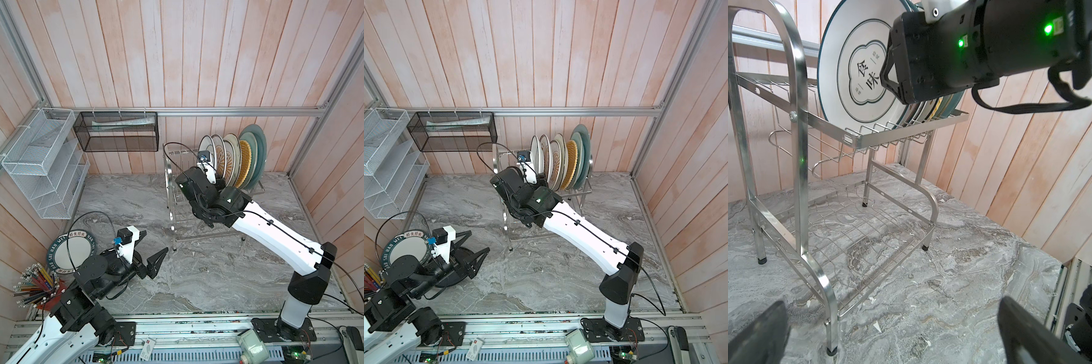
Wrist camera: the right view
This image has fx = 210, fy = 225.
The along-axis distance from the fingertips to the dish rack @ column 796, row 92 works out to 156mm.
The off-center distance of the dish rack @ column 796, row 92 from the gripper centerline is 87mm left.
